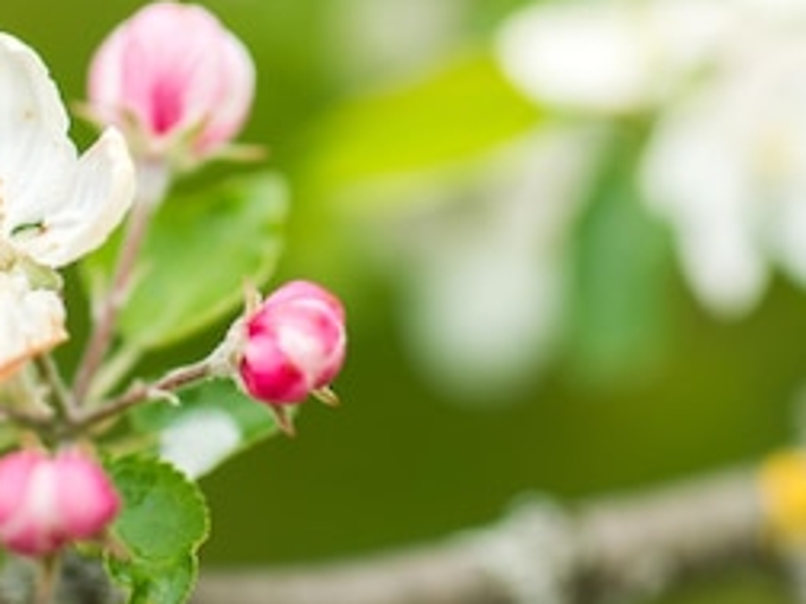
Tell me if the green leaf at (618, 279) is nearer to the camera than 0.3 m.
no
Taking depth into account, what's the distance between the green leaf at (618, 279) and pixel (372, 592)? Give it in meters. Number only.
0.126
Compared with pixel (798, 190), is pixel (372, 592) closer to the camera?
yes
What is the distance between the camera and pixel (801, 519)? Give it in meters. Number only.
0.511
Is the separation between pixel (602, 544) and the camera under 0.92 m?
yes
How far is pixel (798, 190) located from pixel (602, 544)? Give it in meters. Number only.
0.068
